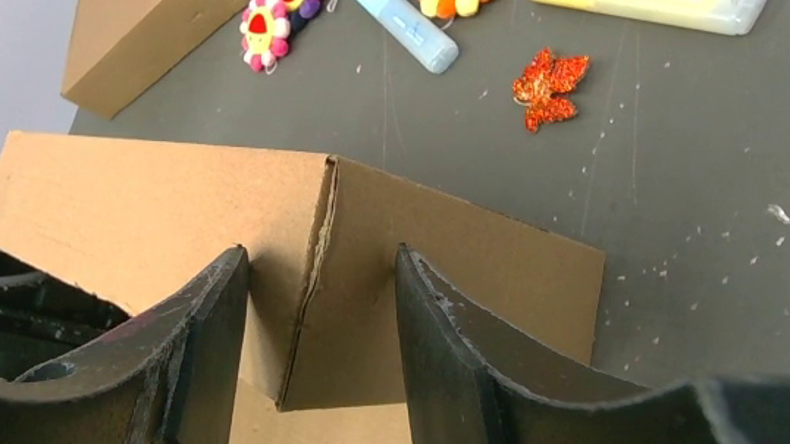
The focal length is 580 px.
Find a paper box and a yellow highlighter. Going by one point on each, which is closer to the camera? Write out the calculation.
Paper box: at (124, 219), depth ≈ 19.9 cm
Yellow highlighter: at (695, 3), depth ≈ 26.4 cm
Depths: 19.9 < 26.4
Closer: paper box
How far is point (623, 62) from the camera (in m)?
0.290
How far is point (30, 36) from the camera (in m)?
0.779
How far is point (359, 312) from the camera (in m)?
0.143
